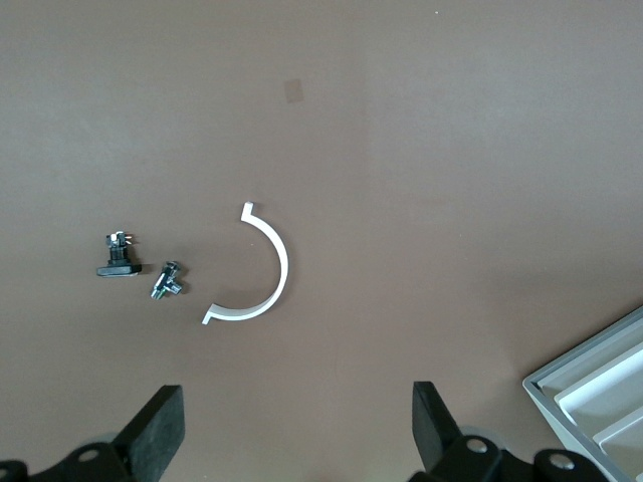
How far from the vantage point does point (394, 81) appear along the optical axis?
0.527 m

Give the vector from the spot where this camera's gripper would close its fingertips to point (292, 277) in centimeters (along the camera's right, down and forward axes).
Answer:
(-3.7, -1.4, 41.8)

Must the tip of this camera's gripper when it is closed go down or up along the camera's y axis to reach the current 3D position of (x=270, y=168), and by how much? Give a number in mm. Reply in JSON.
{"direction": "up", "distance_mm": 171}

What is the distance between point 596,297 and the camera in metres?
0.588

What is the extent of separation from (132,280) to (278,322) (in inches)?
9.03

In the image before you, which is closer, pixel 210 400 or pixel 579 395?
pixel 579 395

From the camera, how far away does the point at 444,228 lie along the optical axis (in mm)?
568

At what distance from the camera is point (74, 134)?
0.539 meters

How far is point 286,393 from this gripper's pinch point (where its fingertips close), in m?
0.491

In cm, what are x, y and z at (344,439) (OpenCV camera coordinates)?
(3.2, 32.0, 63.9)

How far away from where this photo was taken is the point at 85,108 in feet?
1.746

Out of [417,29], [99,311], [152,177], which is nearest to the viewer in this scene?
[417,29]

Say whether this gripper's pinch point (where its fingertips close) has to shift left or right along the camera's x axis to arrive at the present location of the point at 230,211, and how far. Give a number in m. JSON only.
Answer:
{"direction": "left", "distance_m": 0.125}

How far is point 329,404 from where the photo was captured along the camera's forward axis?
2.053ft

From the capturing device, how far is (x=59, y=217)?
562 millimetres

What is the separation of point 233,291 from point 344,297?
0.547 feet

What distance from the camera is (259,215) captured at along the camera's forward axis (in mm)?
564

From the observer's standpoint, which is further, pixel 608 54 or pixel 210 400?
pixel 210 400

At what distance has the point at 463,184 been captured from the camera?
55.5 cm

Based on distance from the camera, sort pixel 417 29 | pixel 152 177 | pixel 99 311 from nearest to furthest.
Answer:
pixel 417 29
pixel 152 177
pixel 99 311

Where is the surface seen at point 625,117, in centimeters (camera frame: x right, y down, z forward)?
(41.7, -17.7, 53.6)

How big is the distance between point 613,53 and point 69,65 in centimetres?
73.2

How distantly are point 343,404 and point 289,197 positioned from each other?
34.1 cm

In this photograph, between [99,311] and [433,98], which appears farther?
[99,311]

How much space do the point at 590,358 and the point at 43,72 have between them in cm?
87.7

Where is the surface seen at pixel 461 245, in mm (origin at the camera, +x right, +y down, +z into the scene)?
(202, 0, 573)

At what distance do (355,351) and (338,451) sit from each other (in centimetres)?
18.2
